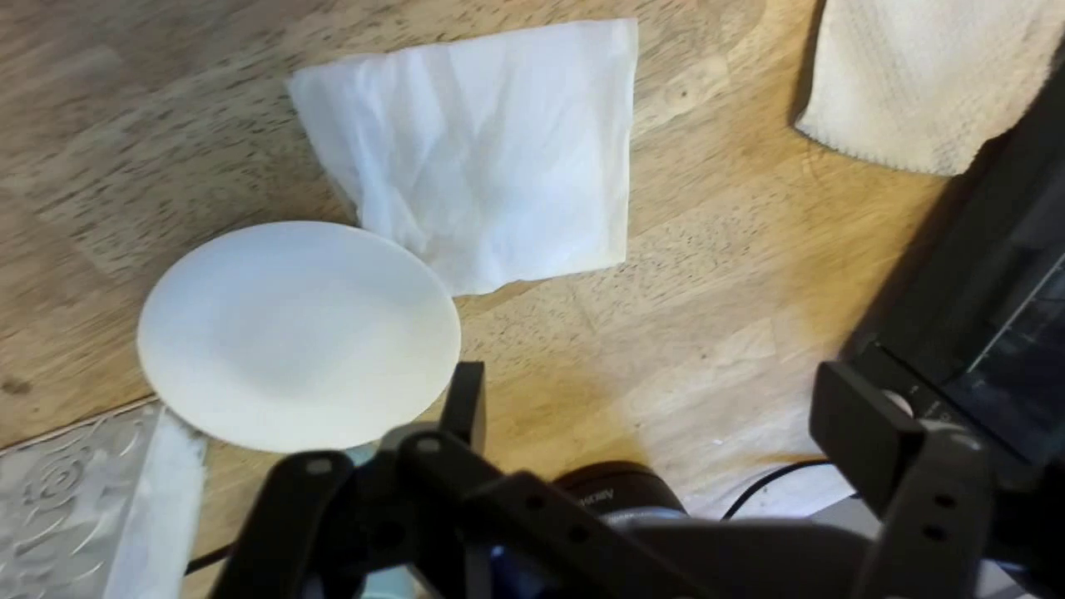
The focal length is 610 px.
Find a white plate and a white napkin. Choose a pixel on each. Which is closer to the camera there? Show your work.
White plate: at (297, 331), depth ≈ 35.2 cm
White napkin: at (468, 131), depth ≈ 30.5 cm
Comparison: 30.5 < 35.2
Answer: white napkin
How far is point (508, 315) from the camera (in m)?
0.399
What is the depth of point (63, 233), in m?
0.292
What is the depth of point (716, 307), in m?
0.441
